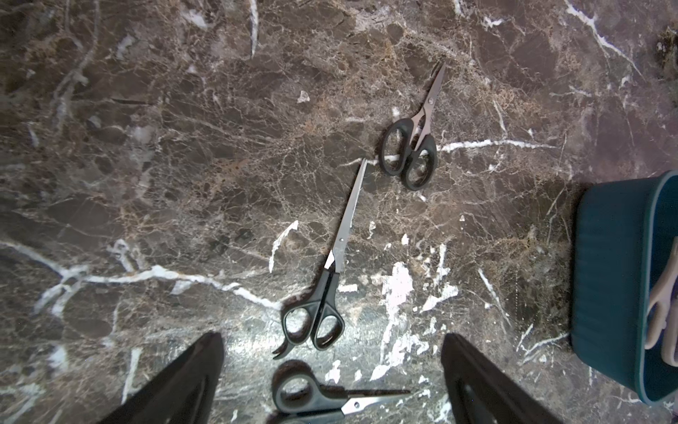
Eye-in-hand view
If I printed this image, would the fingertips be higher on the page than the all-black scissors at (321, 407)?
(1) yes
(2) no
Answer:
1
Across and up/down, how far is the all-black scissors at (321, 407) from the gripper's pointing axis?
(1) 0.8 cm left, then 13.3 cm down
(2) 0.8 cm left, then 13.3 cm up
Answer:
1
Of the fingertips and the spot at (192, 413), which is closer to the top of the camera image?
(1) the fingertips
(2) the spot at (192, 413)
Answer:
1
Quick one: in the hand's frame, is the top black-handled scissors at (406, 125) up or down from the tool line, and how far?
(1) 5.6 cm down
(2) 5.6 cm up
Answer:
2
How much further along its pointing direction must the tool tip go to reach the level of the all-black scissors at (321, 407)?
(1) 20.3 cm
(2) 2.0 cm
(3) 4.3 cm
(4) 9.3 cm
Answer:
3
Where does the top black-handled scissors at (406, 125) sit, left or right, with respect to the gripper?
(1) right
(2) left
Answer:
1
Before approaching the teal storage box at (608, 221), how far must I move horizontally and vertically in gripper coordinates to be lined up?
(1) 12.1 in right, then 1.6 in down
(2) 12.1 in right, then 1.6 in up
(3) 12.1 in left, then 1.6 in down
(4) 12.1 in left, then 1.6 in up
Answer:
1
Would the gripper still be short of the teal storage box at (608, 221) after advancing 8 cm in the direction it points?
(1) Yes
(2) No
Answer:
1
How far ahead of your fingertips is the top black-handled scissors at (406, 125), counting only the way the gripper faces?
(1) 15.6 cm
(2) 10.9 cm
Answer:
1
